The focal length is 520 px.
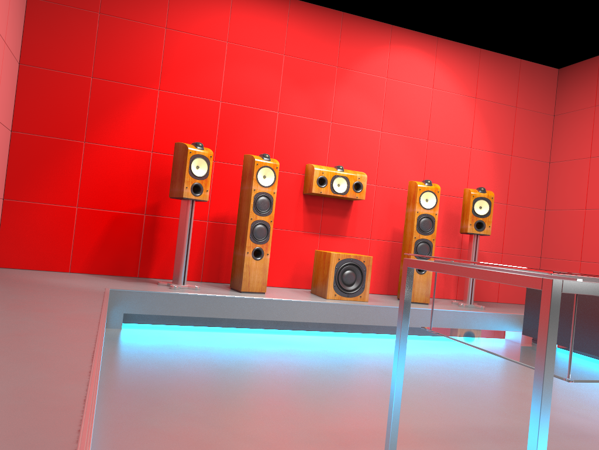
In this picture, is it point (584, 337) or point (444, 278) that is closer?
point (584, 337)

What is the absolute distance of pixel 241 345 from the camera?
10.5 ft

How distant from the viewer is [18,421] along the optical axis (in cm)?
111

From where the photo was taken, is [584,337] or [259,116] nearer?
[584,337]

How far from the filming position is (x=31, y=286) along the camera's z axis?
9.96 ft

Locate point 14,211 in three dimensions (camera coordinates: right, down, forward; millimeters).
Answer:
(-2096, -97, 3813)

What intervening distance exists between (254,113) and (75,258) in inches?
72.5

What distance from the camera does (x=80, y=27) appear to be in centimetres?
394

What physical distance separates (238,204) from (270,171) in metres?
0.37

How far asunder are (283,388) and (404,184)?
2.92 metres

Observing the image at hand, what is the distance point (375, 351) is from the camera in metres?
3.46

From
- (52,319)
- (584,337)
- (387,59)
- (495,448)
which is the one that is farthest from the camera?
(387,59)

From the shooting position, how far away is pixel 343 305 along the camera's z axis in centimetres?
383

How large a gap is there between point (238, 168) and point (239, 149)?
0.53 feet

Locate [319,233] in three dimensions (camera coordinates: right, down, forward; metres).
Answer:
(0.17, 0.08, 4.61)

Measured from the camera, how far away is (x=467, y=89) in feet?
16.7

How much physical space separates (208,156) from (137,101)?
855 millimetres

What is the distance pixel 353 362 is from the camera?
305 cm

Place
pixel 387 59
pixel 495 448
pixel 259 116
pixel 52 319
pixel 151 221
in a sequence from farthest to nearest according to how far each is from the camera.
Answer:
pixel 387 59, pixel 259 116, pixel 151 221, pixel 52 319, pixel 495 448

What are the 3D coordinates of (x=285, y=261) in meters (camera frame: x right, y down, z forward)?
(-0.12, 0.32, 4.51)

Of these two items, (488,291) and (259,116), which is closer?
(259,116)

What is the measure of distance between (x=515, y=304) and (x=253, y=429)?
411 cm

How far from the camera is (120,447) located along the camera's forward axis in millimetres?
1600
